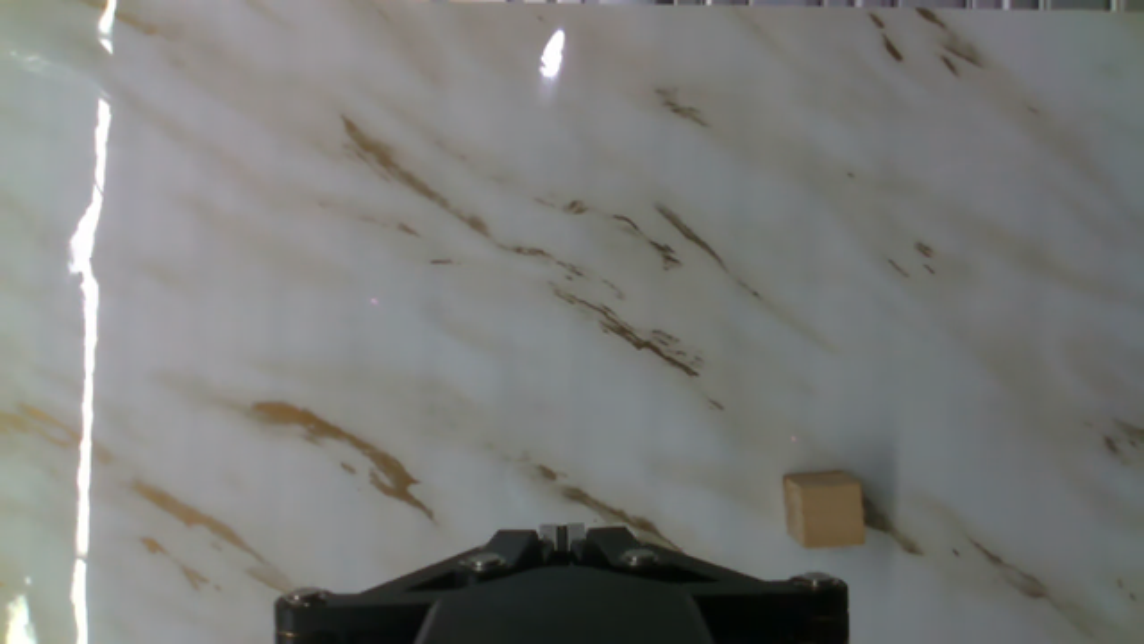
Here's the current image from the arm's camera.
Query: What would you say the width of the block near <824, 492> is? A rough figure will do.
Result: Roughly 4 cm.
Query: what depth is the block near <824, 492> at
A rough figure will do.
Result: Roughly 39 cm.
